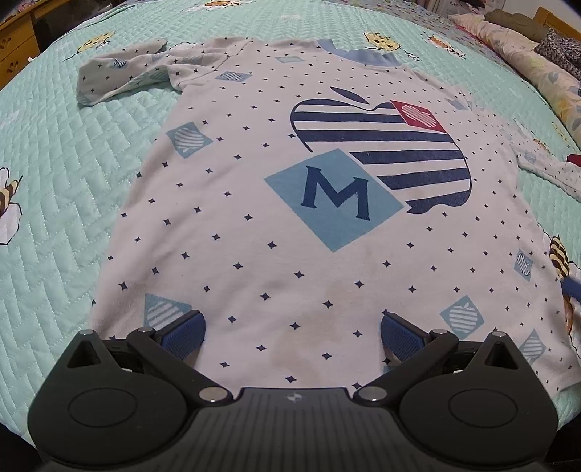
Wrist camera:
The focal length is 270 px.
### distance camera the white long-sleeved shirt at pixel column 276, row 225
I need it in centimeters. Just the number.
16.2

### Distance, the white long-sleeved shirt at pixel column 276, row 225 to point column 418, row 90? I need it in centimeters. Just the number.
28.0

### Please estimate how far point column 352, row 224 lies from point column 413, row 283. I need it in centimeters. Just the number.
5.3

